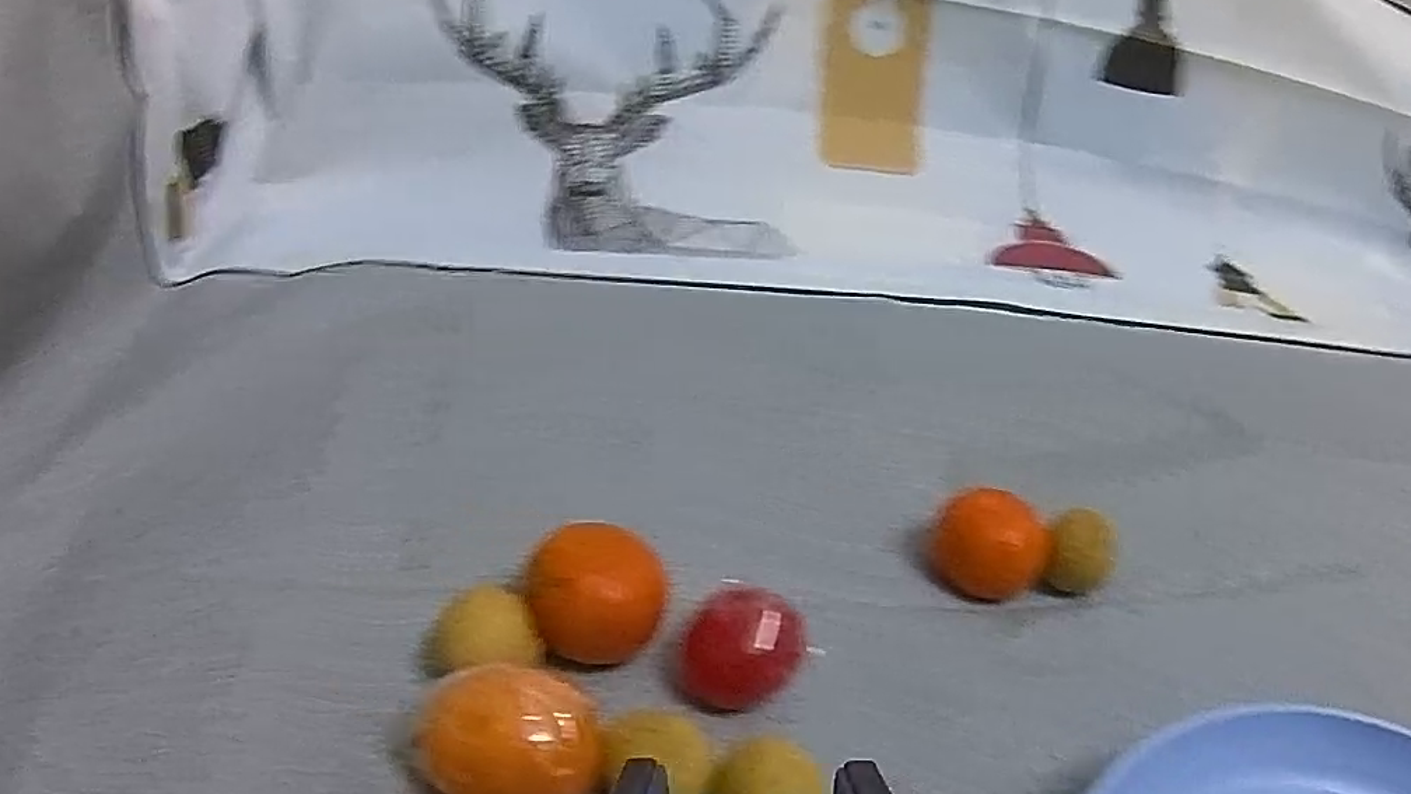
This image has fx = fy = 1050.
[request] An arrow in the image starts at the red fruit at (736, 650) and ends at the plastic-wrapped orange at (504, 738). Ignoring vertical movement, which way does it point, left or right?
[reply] left
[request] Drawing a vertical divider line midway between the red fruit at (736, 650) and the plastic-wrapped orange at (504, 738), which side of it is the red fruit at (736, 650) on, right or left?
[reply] right
